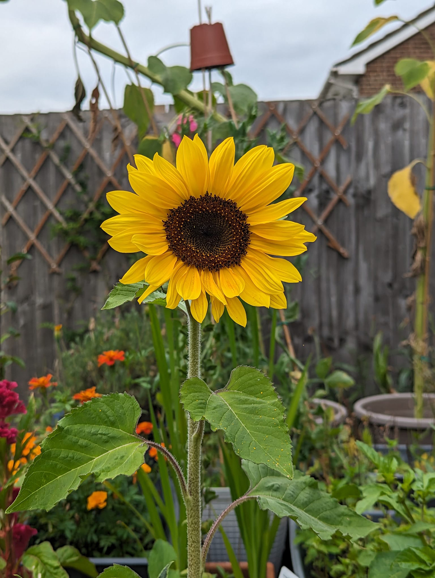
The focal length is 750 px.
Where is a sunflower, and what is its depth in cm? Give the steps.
Pixel: (210, 229)
Opposite edges: (108, 198), (305, 250)
Size in pixels = sqrt((305 - 108)^2 + (250 - 198)^2) = 204 px
True size ≈ 16.2 cm
Distance from the camera = focal length * true size / size in pixels = 750 * 16.2 / 204 = 59.6 cm
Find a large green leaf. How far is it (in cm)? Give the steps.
Pixel: (84, 451)
Opposite edges: (8, 511), (140, 408)
Size in pixels = sqrt((140 - 8)^2 + (511 - 408)^2) = 167 px
True size ≈ 12.8 cm
Distance from the camera = focal length * true size / size in pixels = 750 * 12.8 / 167 = 57.5 cm
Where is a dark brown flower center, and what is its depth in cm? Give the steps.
Pixel: (208, 233)
Opposite edges: (163, 221), (248, 242)
Size in pixels = sqrt((248 - 163)^2 + (242 - 221)^2) = 88 px
True size ≈ 7.1 cm
Distance from the camera = focal length * true size / size in pixels = 750 * 7.1 / 88 = 60.5 cm
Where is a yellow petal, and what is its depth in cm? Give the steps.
Pixel: (277, 246)
Opposite edges: (249, 243), (306, 250)
Size in pixels = sqrt((306 - 249)^2 + (250 - 243)^2) = 57 px
True size ≈ 4.7 cm
Distance from the camera = focal length * true size / size in pixels = 750 * 4.7 / 57 = 61.8 cm
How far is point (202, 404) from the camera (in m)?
0.556
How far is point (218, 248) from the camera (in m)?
0.598
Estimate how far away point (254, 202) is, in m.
0.600
